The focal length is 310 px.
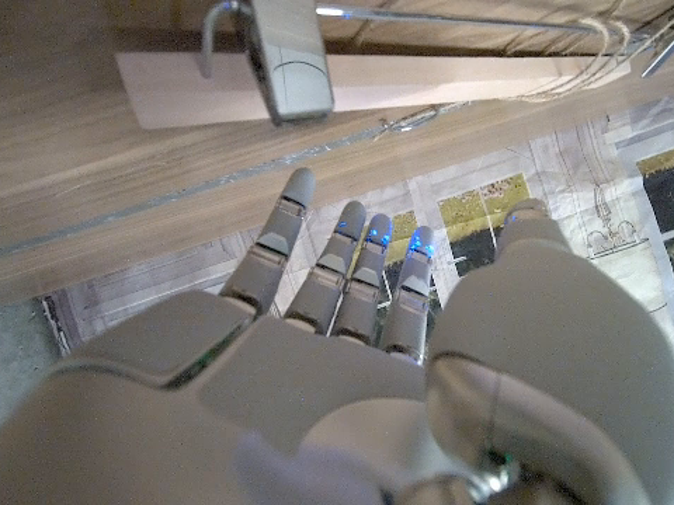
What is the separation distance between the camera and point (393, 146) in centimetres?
31.5

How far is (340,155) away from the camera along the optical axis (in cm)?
29.4

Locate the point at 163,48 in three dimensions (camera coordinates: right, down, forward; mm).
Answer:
(-60, -67, 123)

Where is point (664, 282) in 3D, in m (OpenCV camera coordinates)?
(0.541, 0.045, 0.445)

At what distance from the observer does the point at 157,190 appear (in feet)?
0.843

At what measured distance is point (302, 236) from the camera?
20.92 inches

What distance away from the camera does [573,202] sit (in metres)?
0.472

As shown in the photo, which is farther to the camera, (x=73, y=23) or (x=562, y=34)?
(x=562, y=34)

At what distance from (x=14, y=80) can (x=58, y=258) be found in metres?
0.313

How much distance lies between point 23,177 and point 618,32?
0.372 meters

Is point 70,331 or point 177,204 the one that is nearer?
point 177,204

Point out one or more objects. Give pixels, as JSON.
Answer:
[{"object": "metal clamp", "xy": [282, 56]}, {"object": "stick", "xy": [400, 77]}]

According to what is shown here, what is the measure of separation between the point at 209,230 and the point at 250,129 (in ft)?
0.925

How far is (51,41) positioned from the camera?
111 mm

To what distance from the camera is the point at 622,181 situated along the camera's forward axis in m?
0.465

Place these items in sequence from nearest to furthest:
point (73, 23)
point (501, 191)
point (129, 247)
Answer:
1. point (73, 23)
2. point (129, 247)
3. point (501, 191)

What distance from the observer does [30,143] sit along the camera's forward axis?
0.528ft

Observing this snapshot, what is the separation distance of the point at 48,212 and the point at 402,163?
12.75 inches
